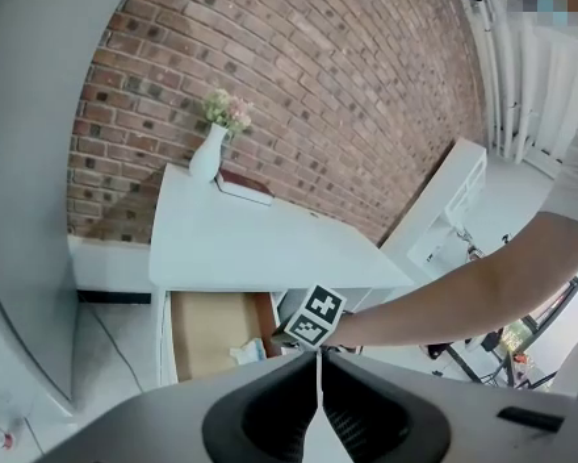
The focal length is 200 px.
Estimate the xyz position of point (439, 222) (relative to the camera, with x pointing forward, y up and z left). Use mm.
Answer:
(1825, 136, -1638)

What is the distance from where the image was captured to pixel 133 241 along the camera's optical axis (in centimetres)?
79.1

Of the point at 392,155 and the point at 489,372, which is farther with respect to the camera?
the point at 489,372

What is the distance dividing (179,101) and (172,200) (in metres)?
0.38

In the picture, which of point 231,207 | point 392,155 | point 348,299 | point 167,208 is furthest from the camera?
point 392,155

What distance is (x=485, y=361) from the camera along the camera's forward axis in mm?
1501

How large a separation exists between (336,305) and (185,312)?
0.42 meters

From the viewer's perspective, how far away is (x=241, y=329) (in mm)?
555

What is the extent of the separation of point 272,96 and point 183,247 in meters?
0.68

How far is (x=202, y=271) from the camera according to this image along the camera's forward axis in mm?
362

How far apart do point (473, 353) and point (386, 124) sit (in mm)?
2976

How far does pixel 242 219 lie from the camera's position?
63.2cm

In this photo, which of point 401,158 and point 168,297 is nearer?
point 168,297

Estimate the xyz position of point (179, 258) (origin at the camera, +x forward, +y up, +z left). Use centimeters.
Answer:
(35.5, -4.6, 20.7)

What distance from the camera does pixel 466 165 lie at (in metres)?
1.25

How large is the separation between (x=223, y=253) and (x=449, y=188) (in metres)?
1.77

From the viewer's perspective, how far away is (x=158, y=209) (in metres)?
0.44

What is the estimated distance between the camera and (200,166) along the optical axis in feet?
2.24

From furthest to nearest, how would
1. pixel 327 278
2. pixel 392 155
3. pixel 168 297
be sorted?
pixel 392 155 > pixel 327 278 > pixel 168 297

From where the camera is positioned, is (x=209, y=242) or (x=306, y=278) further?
(x=306, y=278)

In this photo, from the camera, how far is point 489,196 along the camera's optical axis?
6.099 ft

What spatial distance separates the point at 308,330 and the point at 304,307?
42mm

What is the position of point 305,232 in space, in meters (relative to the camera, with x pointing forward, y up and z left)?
(0.824, -0.002, -0.067)
